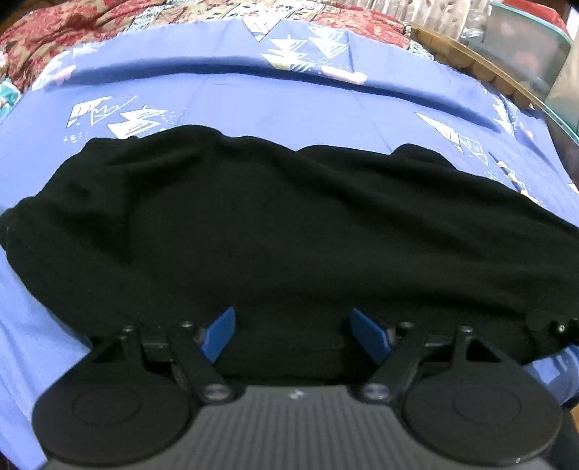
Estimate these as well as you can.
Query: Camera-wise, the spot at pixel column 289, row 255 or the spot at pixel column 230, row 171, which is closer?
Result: That's the spot at pixel column 289, row 255.
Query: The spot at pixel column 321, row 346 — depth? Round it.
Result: 14 centimetres from the camera.
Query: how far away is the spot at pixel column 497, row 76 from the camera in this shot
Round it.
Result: Around 52 centimetres.
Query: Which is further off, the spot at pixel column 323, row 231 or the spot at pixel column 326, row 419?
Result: The spot at pixel column 323, row 231 lies farther out.
